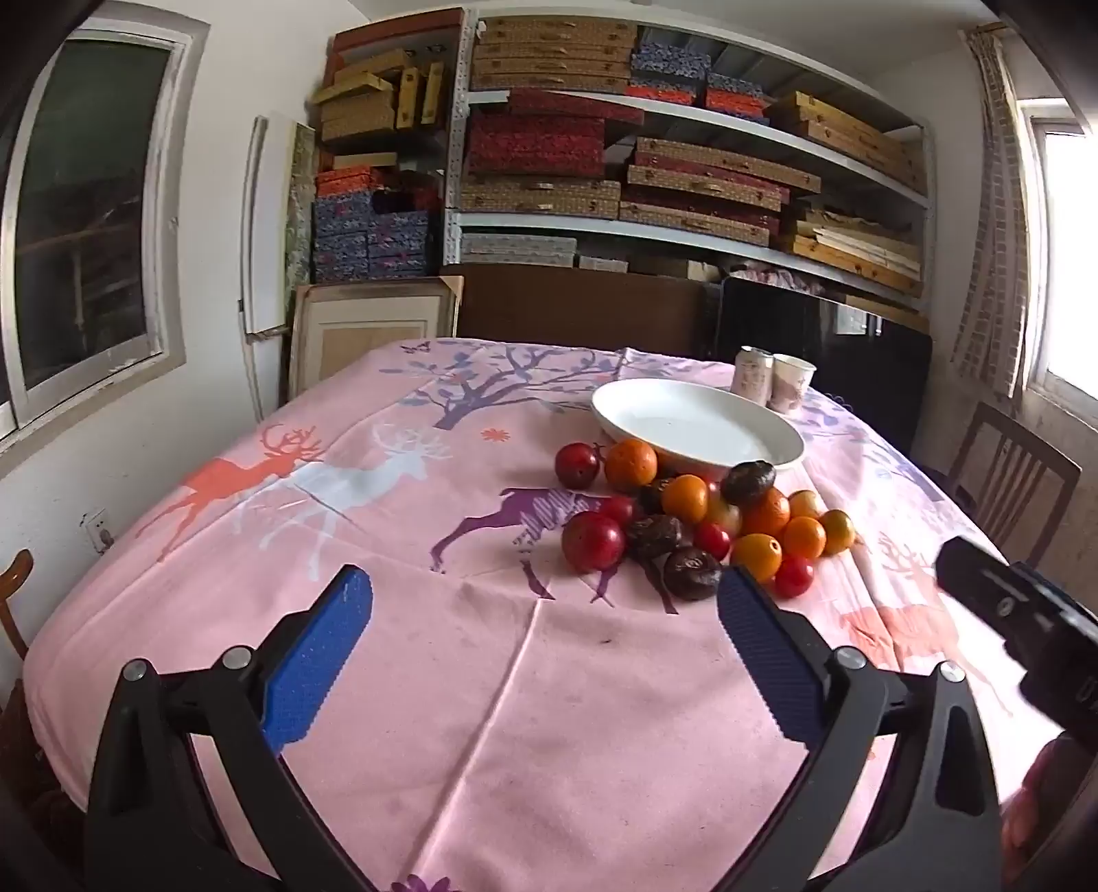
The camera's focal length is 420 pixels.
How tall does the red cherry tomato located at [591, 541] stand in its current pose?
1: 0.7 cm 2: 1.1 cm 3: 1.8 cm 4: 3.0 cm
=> 4
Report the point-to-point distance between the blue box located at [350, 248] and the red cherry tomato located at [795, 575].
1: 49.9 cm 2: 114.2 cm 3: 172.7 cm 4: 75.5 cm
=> 3
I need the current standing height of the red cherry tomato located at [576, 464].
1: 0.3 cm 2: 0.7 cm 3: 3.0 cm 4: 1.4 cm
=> 3
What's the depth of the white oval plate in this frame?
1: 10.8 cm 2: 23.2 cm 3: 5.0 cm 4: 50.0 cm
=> 4
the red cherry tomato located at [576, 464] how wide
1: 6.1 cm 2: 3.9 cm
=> 2
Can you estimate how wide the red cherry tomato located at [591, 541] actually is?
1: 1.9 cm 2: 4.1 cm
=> 2
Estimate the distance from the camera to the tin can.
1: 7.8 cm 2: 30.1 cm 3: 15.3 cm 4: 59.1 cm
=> 4
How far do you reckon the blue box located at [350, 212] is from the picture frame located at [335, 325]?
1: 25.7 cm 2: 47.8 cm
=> 2
